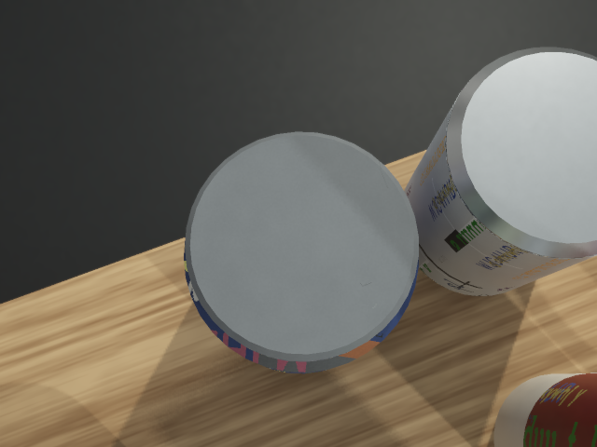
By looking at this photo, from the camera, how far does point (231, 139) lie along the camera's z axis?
1.03 meters

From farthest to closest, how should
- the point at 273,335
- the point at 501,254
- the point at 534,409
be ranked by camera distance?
the point at 534,409, the point at 501,254, the point at 273,335

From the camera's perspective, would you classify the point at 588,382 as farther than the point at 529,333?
No

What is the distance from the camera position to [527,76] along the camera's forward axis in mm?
222

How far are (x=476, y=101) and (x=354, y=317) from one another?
8.2 centimetres

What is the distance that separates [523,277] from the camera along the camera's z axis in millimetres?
254

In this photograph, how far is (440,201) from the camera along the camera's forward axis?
0.783ft

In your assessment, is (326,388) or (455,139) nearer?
(455,139)

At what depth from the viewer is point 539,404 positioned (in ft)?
0.86

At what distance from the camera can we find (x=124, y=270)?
0.32 meters

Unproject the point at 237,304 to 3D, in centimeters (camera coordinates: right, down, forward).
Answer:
(-1.9, 2.6, 20.8)

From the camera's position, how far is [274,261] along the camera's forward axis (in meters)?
0.21

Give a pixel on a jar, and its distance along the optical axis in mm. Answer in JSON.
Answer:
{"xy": [301, 251], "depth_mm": 212}

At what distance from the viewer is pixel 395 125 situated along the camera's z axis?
1039 millimetres

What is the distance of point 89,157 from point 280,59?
337mm

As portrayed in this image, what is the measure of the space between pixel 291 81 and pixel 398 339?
0.80 meters

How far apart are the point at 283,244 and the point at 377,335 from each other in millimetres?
46

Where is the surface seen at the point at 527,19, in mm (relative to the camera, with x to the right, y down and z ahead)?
(372, -333, 1082)
